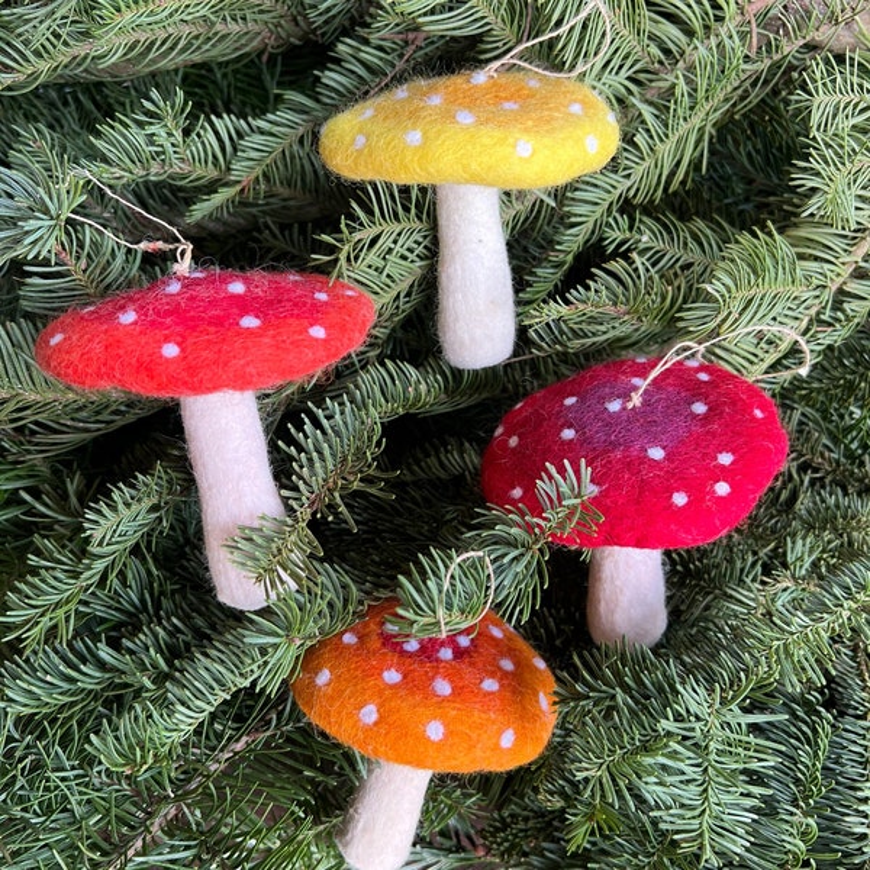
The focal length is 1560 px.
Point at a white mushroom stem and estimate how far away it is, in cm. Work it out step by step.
Position in the image: (231, 483)
Edges: (222, 393), (242, 608)
Apparent span = √((242 - 222)² + (608 - 393)²) = 216 px
Actual span ≈ 6.1 cm
Distance = focal length · actual span / apparent span = 1560 · 6.1 / 216 = 44.1 cm
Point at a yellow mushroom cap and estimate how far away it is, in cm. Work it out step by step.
Position in the image: (474, 134)
Edges: (321, 139), (616, 125)
Apparent span = √((616 - 321)² + (139 - 125)²) = 295 px
Actual span ≈ 8.3 cm
Distance = focal length · actual span / apparent span = 1560 · 8.3 / 295 = 43.9 cm
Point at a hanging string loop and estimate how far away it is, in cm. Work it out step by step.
Position in the image: (702, 347)
Edges: (631, 395), (805, 342)
Apparent span = √((805 - 631)² + (395 - 342)²) = 182 px
Actual span ≈ 5.7 cm
Distance = focal length · actual span / apparent span = 1560 · 5.7 / 182 = 48.9 cm
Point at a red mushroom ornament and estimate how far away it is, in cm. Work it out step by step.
Position in the image: (215, 377)
Edges: (186, 276), (264, 603)
Apparent span = √((264 - 186)² + (603 - 276)²) = 336 px
Actual span ≈ 9.0 cm
Distance = focal length · actual span / apparent span = 1560 · 9.0 / 336 = 41.8 cm
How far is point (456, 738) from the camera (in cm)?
41.7
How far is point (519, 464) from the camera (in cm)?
44.8
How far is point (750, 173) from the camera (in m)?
0.535
